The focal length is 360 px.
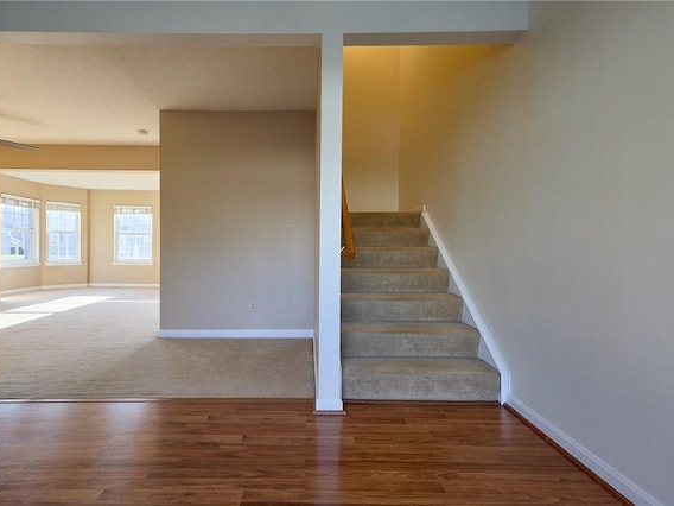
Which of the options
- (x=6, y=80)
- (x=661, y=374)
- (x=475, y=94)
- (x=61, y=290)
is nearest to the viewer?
(x=661, y=374)

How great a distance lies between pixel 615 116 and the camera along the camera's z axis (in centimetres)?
150

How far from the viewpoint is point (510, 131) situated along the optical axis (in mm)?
2254

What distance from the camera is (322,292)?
218cm

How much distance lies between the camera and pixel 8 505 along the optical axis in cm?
137

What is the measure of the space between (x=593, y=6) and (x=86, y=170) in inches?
248

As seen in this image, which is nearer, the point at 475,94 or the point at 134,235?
the point at 475,94

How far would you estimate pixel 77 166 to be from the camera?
5.40 metres

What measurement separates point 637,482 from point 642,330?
0.60 m

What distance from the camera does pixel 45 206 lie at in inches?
319

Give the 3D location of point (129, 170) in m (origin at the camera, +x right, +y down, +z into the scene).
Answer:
(-3.18, -1.26, 5.43)

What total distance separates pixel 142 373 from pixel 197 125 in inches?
106

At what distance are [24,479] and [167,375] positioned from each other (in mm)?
1215

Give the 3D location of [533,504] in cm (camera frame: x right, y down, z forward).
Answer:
(78, 100, 142)

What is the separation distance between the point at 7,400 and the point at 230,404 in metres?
1.43

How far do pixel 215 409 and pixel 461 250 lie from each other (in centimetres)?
219

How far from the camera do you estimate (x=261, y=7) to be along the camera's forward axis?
2.15m

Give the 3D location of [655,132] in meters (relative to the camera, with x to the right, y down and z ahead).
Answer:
(1.17, -0.44, 1.32)

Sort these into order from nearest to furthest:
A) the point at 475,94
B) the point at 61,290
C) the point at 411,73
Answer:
the point at 475,94 → the point at 411,73 → the point at 61,290

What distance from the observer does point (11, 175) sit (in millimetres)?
7100

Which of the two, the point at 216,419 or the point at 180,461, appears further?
the point at 216,419

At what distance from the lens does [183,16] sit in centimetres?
215

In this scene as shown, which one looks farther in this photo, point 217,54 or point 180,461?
point 217,54
